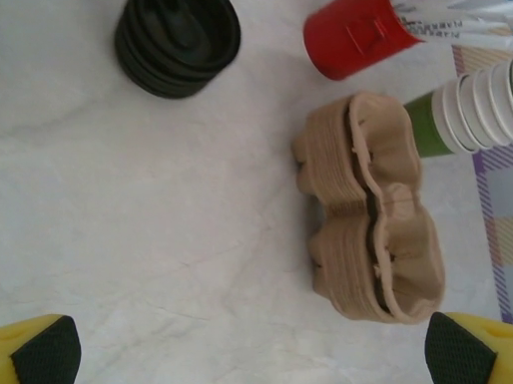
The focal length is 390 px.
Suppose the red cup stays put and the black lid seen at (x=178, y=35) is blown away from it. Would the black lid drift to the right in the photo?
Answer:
no
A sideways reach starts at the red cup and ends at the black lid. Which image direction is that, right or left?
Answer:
left
